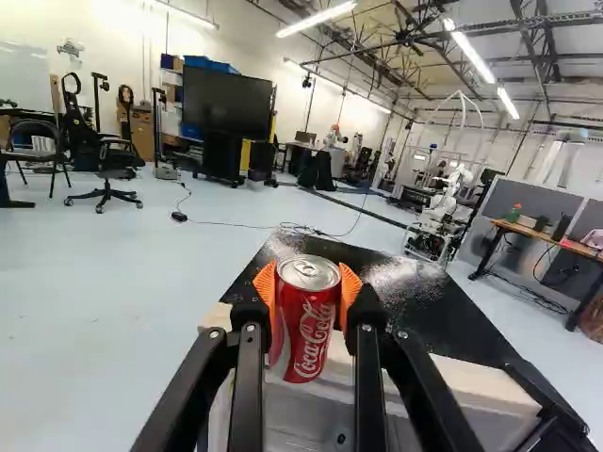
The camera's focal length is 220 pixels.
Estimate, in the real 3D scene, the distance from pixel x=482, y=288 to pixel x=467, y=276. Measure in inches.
Somewhere around 9.2 in.

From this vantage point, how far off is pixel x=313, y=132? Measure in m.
6.896 m or so.

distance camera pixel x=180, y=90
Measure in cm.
I'd estimate 390.4 cm.

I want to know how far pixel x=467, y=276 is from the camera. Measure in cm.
Depth: 272.0 cm.

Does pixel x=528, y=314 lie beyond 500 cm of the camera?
no

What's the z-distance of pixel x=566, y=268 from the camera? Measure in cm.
Around 230.6 cm.

